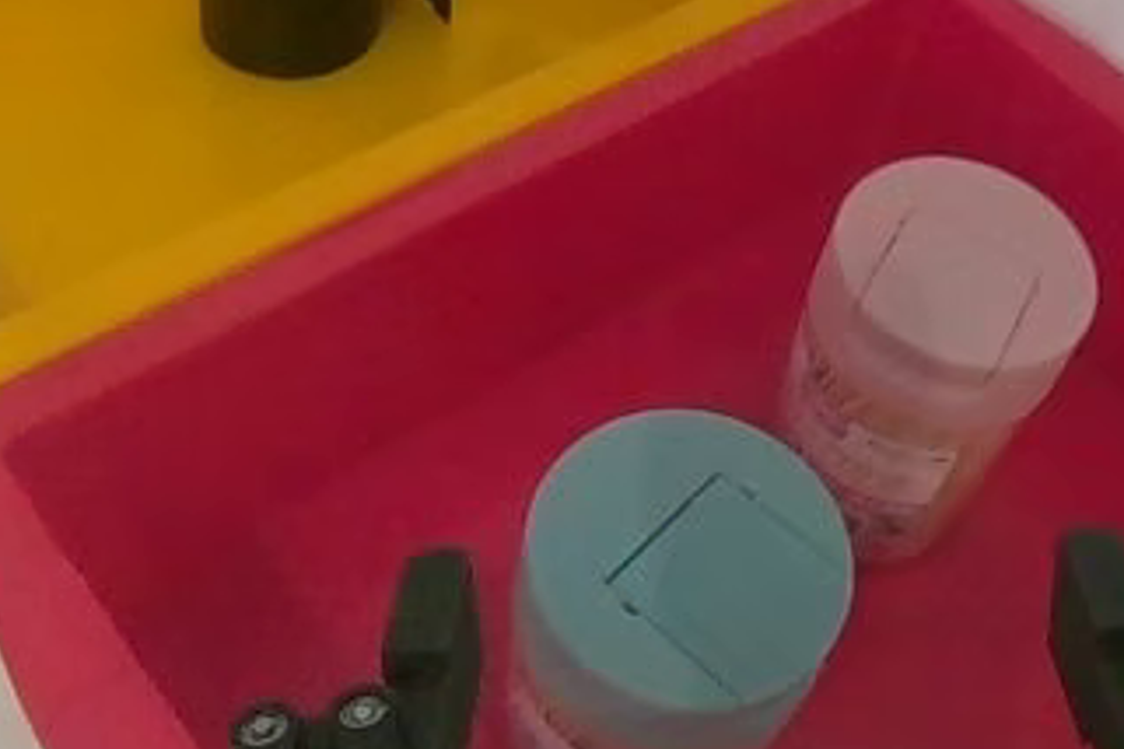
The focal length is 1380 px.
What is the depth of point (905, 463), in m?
0.258
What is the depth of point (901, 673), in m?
0.282
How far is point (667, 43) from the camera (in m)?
0.287
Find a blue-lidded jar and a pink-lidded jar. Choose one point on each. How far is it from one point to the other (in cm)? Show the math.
Blue-lidded jar: at (681, 561), depth ≈ 19.9 cm
Pink-lidded jar: at (961, 281), depth ≈ 24.3 cm
Difference in the image plane ≈ 6.3 cm
Depth difference = 24.3 - 19.9 = 4.4 cm
Straight-line distance = √(difference in the image plane² + depth difference²) = √(6.3² + 4.4²) = 7.7 cm
